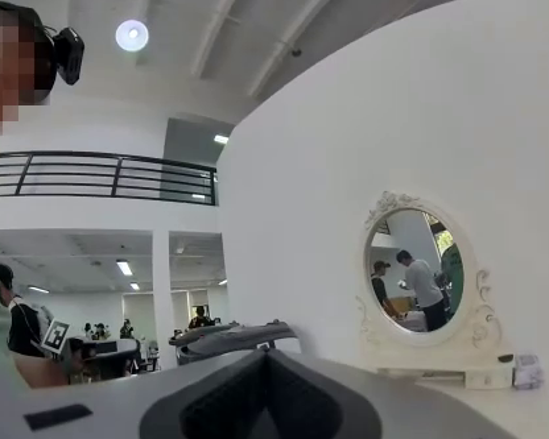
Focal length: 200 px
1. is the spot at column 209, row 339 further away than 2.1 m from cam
No
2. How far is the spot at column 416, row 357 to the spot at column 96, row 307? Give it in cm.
693.3 cm or so.
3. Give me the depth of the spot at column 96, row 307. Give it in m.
4.140 m or so.
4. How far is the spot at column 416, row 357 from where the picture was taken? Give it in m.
0.634 m, roughly.
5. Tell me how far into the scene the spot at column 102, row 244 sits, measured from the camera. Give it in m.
I'd say 2.864 m.
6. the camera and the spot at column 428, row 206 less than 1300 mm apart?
Yes
